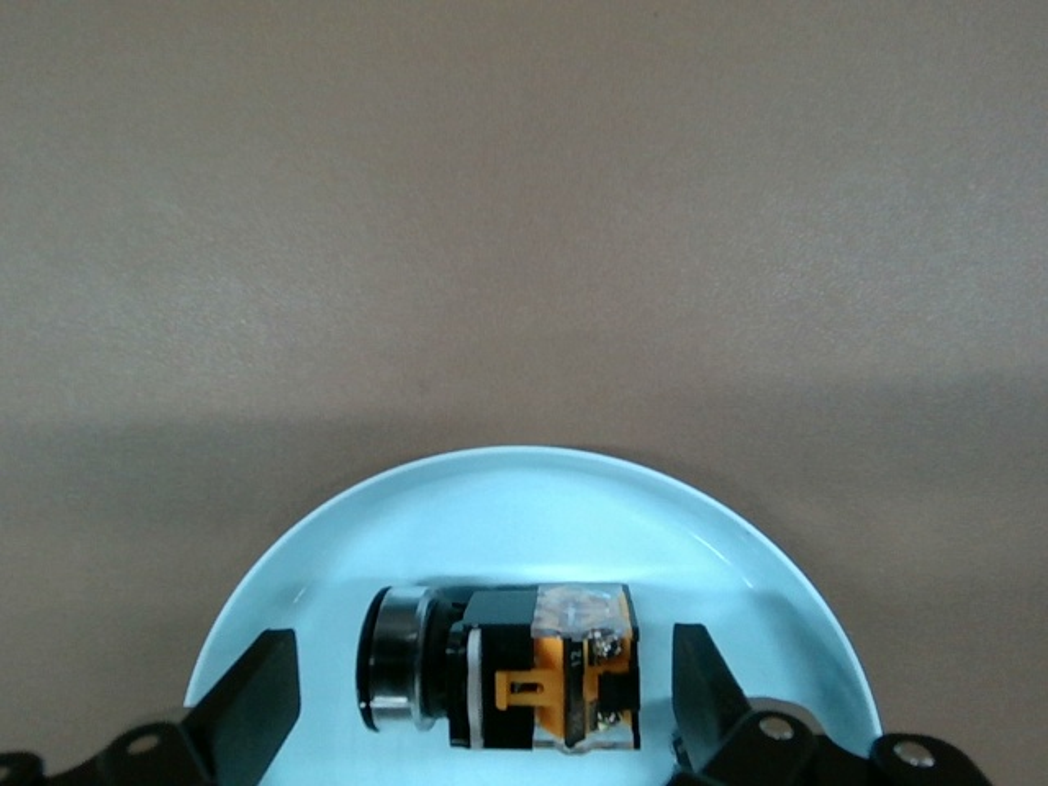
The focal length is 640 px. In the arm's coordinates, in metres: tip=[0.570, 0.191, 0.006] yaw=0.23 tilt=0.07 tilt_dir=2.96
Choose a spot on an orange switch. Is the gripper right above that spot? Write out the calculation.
Orange switch: pixel (506, 690)
Spot straight below the gripper: (489, 640)
Error right in the image ≈ 0.006 m
Error up in the image ≈ -0.004 m
Image right, in the arm's axes = (cos(yaw), sin(yaw)) = (cos(0.23), sin(0.23)) = (0.974, 0.228)
Image up, in the arm's axes = (-sin(yaw), cos(yaw)) = (-0.228, 0.974)
Move = error right · image right + error up · image up = 0.006 · (0.974, 0.228) + (-0.004) · (-0.228, 0.974) = (0.007, -0.003) m
Target = tip + move = (0.570, 0.191) + (0.007, -0.003) = (0.577, 0.188) m
Distance to move = √(0.007² + (-0.003)²) = 0.008 m
Lined up (within 0.02 m)? 0.008 < 0.02, so yes
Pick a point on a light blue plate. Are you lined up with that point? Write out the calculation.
Light blue plate: pixel (542, 506)
Spot straight below the gripper: (489, 640)
Error right in the image ≈ 0.015 m
Error up in the image ≈ 0.032 m
Image right, in the arm's axes = (cos(yaw), sin(yaw)) = (cos(0.23), sin(0.23)) = (0.974, 0.228)
Image up, in the arm's axes = (-sin(yaw), cos(yaw)) = (-0.228, 0.974)
Move = error right · image right + error up · image up = 0.015 · (0.974, 0.228) + 0.032 · (-0.228, 0.974) = (0.007, 0.035) m
Target = tip + move = (0.570, 0.191) + (0.007, 0.035) = (0.577, 0.226) m
Distance to move = √(0.007² + 0.035²) = 0.036 m
Lined up (within 0.02 m)? 0.036 ≥ 0.02, so no
